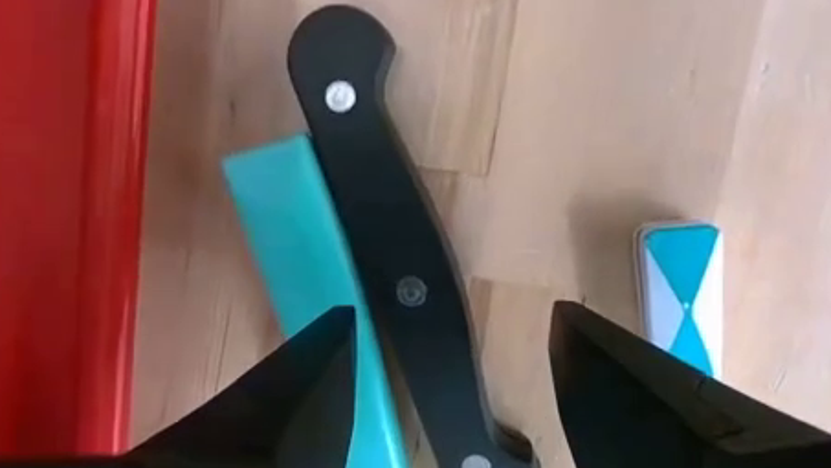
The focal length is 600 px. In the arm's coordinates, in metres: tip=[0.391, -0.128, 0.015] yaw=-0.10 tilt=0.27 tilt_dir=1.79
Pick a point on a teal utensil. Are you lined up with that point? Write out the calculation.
Teal utensil: pixel (320, 287)
Spot straight below the gripper: (450, 314)
Error right in the image ≈ -0.026 m
Error up in the image ≈ 0.004 m
Image right, in the arm's axes = (cos(yaw), sin(yaw)) = (cos(-0.10), sin(-0.10)) = (0.995, -0.100)
Image up, in the arm's axes = (-sin(yaw), cos(yaw)) = (0.100, 0.995)
Move = error right × image right + error up × image up = -0.026 × (0.995, -0.100) + 0.004 × (0.100, 0.995) = (-0.025, 0.007) m
Target = tip + move = (0.391, -0.128) + (-0.025, 0.007) = (0.366, -0.121) m
Distance to move = √((-0.025)² + 0.007²) = 0.026 m
Lined up (within 0.02 m)? 0.026 ≥ 0.02, so no
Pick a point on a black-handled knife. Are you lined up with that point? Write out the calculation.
Black-handled knife: pixel (400, 287)
Spot straight below the gripper: (450, 314)
Error right in the image ≈ -0.011 m
Error up in the image ≈ 0.005 m
Image right, in the arm's axes = (cos(yaw), sin(yaw)) = (cos(-0.10), sin(-0.10)) = (0.995, -0.100)
Image up, in the arm's axes = (-sin(yaw), cos(yaw)) = (0.100, 0.995)
Move = error right × image right + error up × image up = -0.011 × (0.995, -0.100) + 0.005 × (0.100, 0.995) = (-0.010, 0.006) m
Target = tip + move = (0.391, -0.128) + (-0.010, 0.006) = (0.381, -0.122) m
Distance to move = √((-0.010)² + 0.006²) = 0.012 m
Lined up (within 0.02 m)? 0.012 < 0.02, so yes
